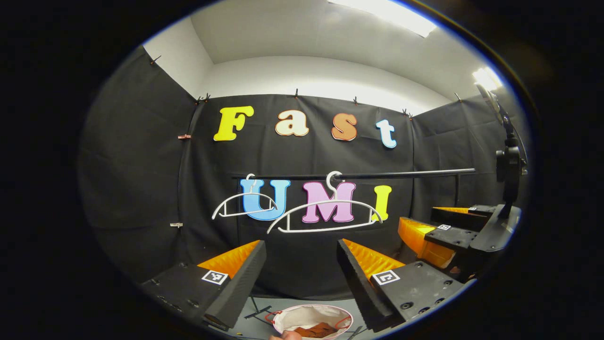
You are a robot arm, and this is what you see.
What's the camera depth reading for the surface at (205,253) in centimetres? Format: JSON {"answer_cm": 82.1}
Find the depth of the surface at (202,137). (in centimetres) Format: JSON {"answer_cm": 95.6}
Could you estimate how far the surface at (247,145) is from the camera in centimetres? Format: JSON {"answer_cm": 97.9}
Tell me the distance between the surface at (195,214) and the surface at (205,253). (in centimetres) Format: JSON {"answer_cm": 36.3}
